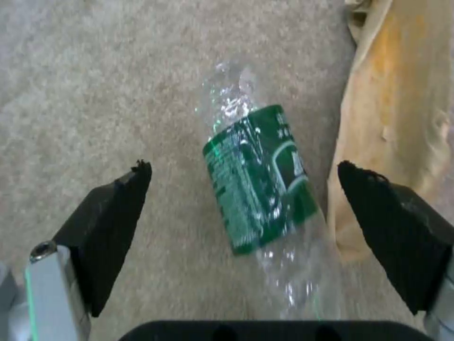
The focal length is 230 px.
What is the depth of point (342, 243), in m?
0.159
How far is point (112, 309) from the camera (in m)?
0.171
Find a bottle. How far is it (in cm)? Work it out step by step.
Location: (275, 224)
Opposite edges: (220, 209), (308, 181)
Size in the image = sqrt((308 - 220)^2 + (209 - 181)^2) = 92 px
Actual size ≈ 5.6 cm
Distance from the camera = focal length * actual size / size in the image = 230 * 5.6 / 92 = 14.0 cm
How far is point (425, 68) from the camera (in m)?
0.153
